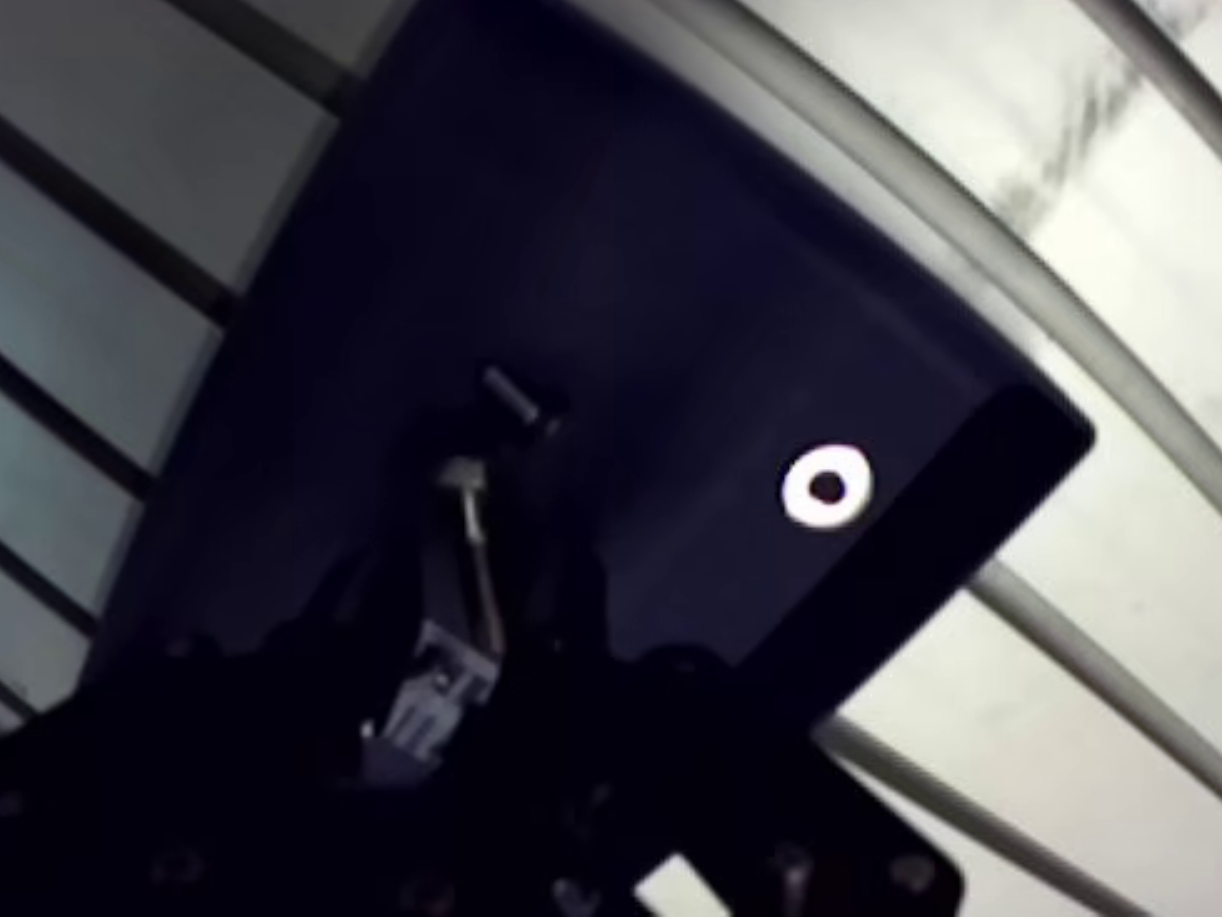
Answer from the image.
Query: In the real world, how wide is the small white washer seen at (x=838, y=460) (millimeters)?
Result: 17 mm.
